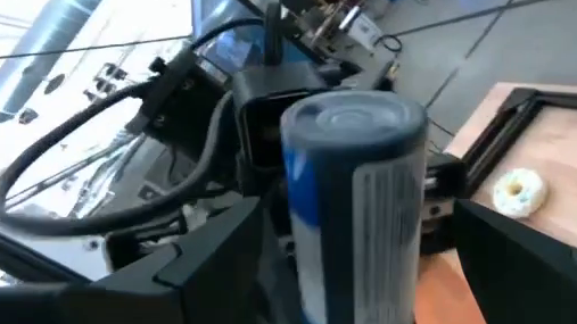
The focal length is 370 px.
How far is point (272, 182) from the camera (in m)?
0.187
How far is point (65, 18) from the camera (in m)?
3.267
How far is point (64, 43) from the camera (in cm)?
335.7
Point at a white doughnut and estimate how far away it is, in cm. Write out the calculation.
Pixel: (520, 188)
Endpoints: (501, 176), (535, 210)
Span in the image = √((535 - 501)² + (210 - 176)²) = 48 px
True span ≈ 7.8 cm
Distance from the camera = focal length × true span / span in the image = 370 × 7.8 / 48 = 60.1 cm
